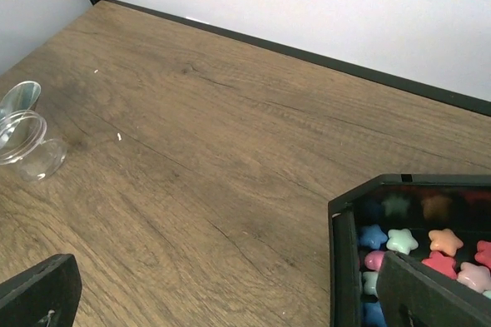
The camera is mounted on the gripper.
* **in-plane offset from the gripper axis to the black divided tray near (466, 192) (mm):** 171 to the right, 50 down
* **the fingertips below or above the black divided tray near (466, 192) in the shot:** below
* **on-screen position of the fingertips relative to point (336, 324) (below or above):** above
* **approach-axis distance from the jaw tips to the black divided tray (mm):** 128
